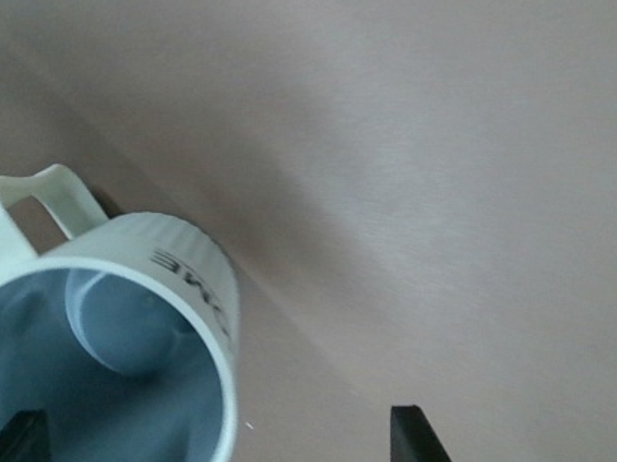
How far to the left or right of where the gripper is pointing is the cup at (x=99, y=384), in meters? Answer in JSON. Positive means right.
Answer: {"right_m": -0.052}
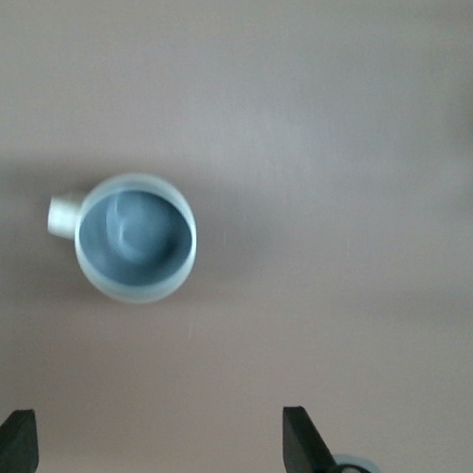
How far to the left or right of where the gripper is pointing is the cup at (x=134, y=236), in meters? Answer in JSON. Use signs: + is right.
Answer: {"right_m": -0.035}
